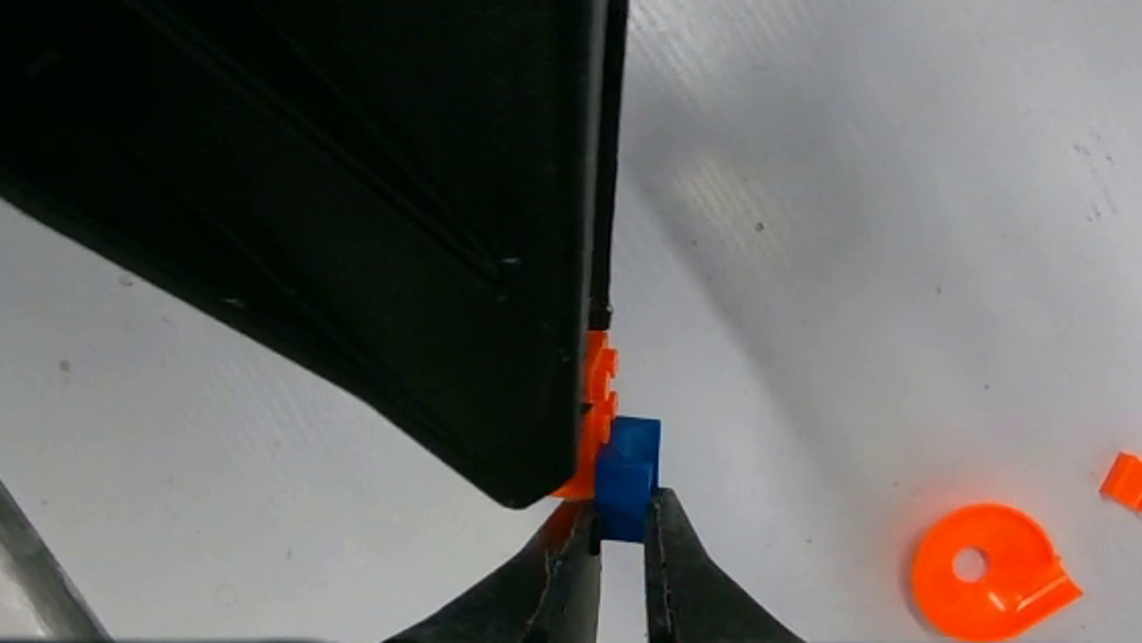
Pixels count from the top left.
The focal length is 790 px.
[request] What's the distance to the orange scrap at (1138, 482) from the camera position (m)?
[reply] 0.268 m
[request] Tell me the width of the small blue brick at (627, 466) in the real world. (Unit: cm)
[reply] 1.0 cm
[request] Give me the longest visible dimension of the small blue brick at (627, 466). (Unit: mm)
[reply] 21 mm
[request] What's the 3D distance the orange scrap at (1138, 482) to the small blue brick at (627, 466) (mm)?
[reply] 219 mm
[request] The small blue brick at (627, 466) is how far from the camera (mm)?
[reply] 133 mm
